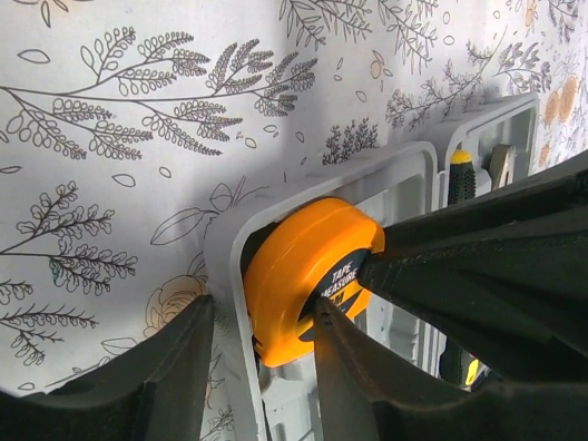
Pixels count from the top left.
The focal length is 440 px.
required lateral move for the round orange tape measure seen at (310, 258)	right
